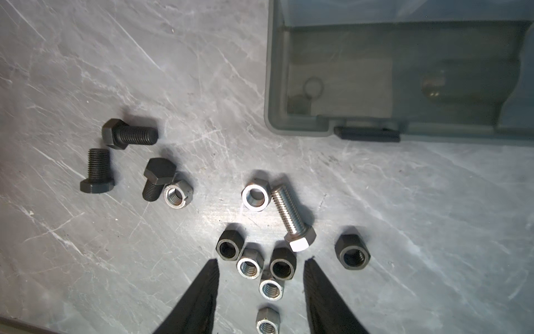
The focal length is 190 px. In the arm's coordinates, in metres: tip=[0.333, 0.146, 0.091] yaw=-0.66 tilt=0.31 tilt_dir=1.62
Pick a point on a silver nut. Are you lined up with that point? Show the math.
Silver nut: at (254, 194)
Where the gripper would land: (279, 209)
Error right in the picture ≈ -0.024 m
Error up in the picture ≈ 0.005 m
Picture right, in the arm's axes = (cos(yaw), sin(yaw)) = (cos(-0.66), sin(-0.66)) = (0.790, -0.613)
Picture up, in the arm's axes = (-sin(yaw), cos(yaw)) = (0.613, 0.790)
Move = error right × picture right + error up × picture up = -0.024 × (0.790, -0.613) + 0.005 × (0.613, 0.790) = (-0.016, 0.019) m
Target = tip + move = (0.333, 0.146) + (-0.016, 0.019) = (0.317, 0.165) m
Distance to move = √((-0.016)² + 0.019²) = 0.025 m
Lined up (within 0.02 m)? 0.025 ≥ 0.02, so no
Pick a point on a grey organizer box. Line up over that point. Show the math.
Grey organizer box: at (381, 70)
Where the gripper would land: (279, 209)
Error right in the picture ≈ 0.068 m
Error up in the picture ≈ 0.101 m
Picture right, in the arm's axes = (cos(yaw), sin(yaw)) = (cos(-0.66), sin(-0.66)) = (0.790, -0.613)
Picture up, in the arm's axes = (-sin(yaw), cos(yaw)) = (0.613, 0.790)
Move = error right × picture right + error up × picture up = 0.068 × (0.790, -0.613) + 0.101 × (0.613, 0.790) = (0.116, 0.038) m
Target = tip + move = (0.333, 0.146) + (0.116, 0.038) = (0.449, 0.184) m
Distance to move = √(0.116² + 0.038²) = 0.122 m
Already lined up (within 0.02 m)? 0.122 ≥ 0.02, so no
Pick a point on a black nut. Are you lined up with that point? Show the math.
Black nut: at (353, 254)
Where the gripper would land: (279, 209)
Error right in the picture ≈ 0.064 m
Error up in the picture ≈ -0.037 m
Picture right, in the arm's axes = (cos(yaw), sin(yaw)) = (cos(-0.66), sin(-0.66)) = (0.790, -0.613)
Picture up, in the arm's axes = (-sin(yaw), cos(yaw)) = (0.613, 0.790)
Move = error right × picture right + error up × picture up = 0.064 × (0.790, -0.613) + (-0.037) × (0.613, 0.790) = (0.028, -0.068) m
Target = tip + move = (0.333, 0.146) + (0.028, -0.068) = (0.361, 0.078) m
Distance to move = √(0.028² + (-0.068)²) = 0.074 m
Lined up (within 0.02 m)? 0.074 ≥ 0.02, so no
